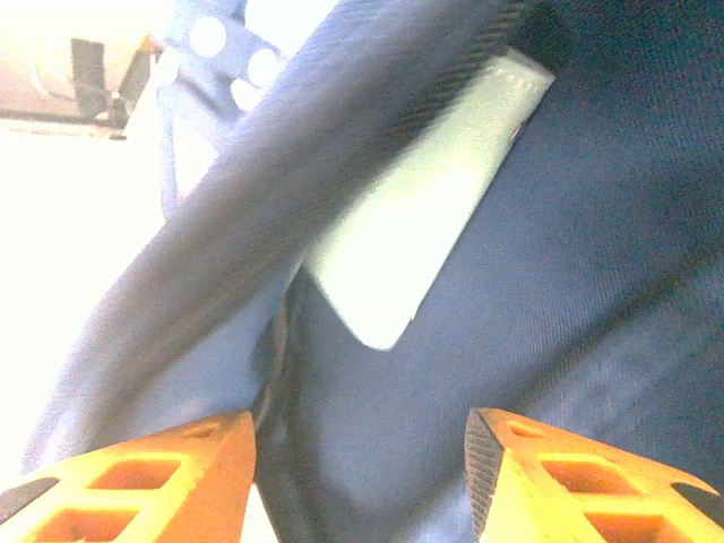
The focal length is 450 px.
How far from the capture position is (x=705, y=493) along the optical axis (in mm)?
61

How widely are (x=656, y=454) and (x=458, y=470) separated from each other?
0.197 ft

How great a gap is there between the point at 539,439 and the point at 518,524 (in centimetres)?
1.5

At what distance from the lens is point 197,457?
2.76 inches

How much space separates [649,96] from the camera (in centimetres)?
10.3

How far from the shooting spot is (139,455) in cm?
7.1

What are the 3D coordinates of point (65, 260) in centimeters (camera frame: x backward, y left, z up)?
(-66.4, 44.2, 1.2)

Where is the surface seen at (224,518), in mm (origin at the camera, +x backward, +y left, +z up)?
(-75, 23, -43)

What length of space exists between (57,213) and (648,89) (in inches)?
30.41

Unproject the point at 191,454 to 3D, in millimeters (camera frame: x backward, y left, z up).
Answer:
(-71, 27, -30)

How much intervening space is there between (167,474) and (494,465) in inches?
2.17

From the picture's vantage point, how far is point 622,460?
0.07 m

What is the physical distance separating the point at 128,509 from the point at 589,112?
4.96 inches

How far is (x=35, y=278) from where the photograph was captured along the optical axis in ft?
2.09

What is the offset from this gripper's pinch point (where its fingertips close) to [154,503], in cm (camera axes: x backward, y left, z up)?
(3.6, 2.8, 0.3)

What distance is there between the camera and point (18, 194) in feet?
2.11

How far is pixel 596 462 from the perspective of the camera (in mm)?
71

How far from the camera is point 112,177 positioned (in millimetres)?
723
